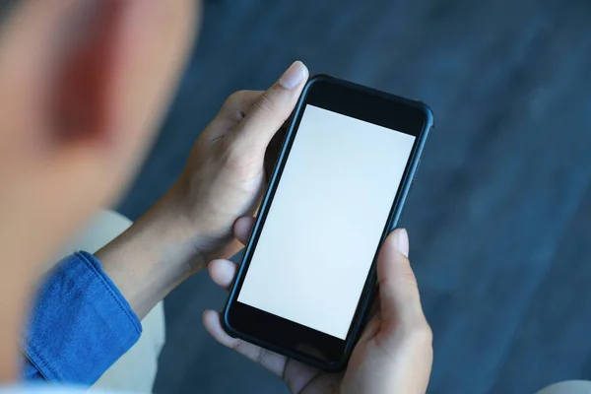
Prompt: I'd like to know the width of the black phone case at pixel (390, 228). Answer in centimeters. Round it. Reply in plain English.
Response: Width-wise, the black phone case at pixel (390, 228) comes in at 6 cm.

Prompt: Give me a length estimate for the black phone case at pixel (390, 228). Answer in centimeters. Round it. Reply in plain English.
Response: At full length, the black phone case at pixel (390, 228) measures close to 14 cm.

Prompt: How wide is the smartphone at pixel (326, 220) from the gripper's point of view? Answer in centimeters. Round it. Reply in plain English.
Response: Measured across, the smartphone at pixel (326, 220) comes to 6 cm.

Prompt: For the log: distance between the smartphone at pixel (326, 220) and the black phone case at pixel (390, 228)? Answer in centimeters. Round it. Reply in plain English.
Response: The vector from the smartphone at pixel (326, 220) to the black phone case at pixel (390, 228) has a length of 3 cm.

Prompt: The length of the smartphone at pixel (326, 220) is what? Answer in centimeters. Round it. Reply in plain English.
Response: The length of the smartphone at pixel (326, 220) is about 14 cm.

